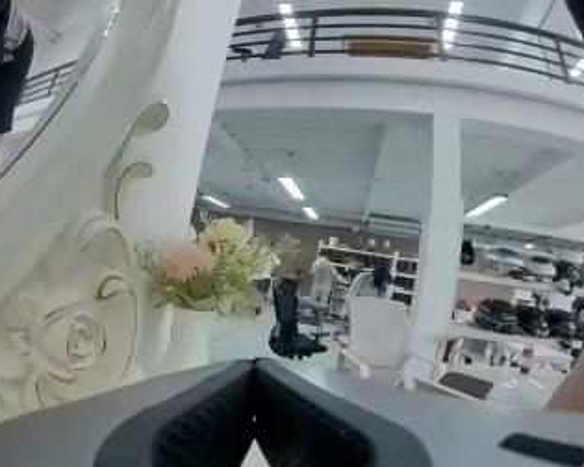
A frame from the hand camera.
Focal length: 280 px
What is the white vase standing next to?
The vase stands next to an ornate white frame with carved flowers and scrolls.

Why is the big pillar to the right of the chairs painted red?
It isn't red; it's white.

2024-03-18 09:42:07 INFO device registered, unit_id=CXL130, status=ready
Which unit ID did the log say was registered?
CXL130

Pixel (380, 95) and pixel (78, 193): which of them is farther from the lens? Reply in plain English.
Between pixel (380, 95) and pixel (78, 193), the object deeper in the scene is pixel (380, 95).

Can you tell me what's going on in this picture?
A gripper is in the foreground of a bright, white two-level workspace with a vase of flowers, office chairs, stocked shelves and a couple of people in the background.

